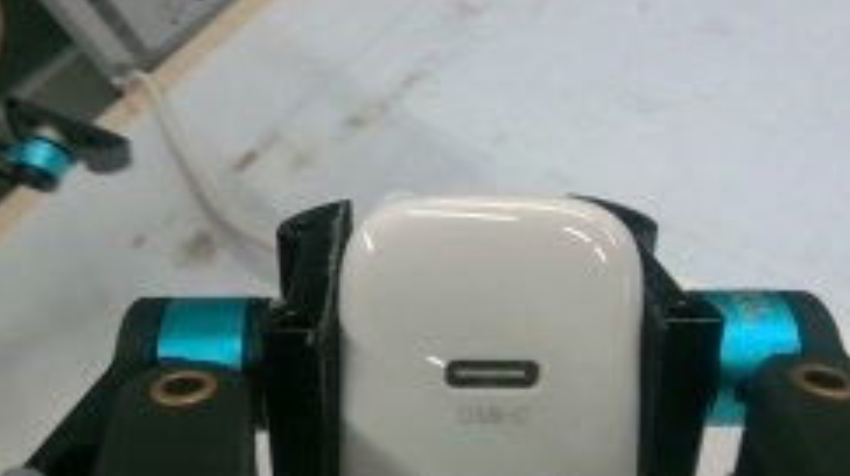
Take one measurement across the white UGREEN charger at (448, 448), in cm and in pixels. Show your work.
Real span ~ 3.3 cm
Endpoints: (341, 448), (634, 448)
Span in pixels = 634 - 341 = 293 px
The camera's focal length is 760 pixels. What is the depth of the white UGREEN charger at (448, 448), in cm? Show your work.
Distance from the camera = focal length * real span / span in pixels = 760 * 3.3 / 293 = 8.6 cm
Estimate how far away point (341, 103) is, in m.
0.45
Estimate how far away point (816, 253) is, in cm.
26.4
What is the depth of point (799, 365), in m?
0.08
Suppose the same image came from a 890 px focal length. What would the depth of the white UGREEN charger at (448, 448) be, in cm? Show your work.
Distance from the camera = focal length * real span / span in pixels = 890 * 3.3 / 293 = 10.0 cm
